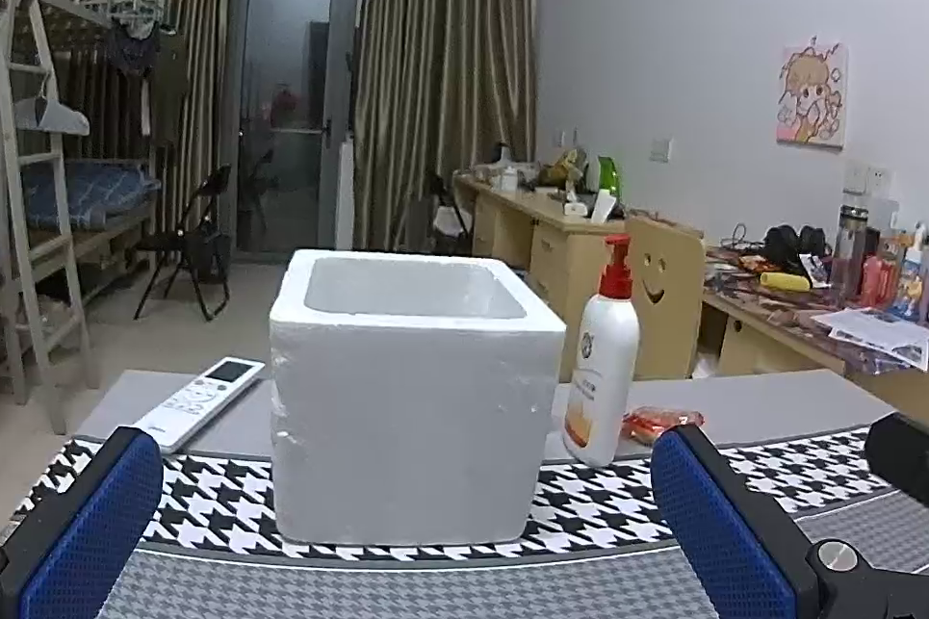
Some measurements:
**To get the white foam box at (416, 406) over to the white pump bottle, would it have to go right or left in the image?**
right

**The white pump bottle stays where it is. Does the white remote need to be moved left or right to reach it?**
right

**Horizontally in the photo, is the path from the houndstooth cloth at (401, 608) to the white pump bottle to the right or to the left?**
right

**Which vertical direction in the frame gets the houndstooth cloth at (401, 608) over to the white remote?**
up

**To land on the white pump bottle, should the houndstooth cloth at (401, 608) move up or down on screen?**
up

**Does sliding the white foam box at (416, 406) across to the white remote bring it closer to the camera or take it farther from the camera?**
farther

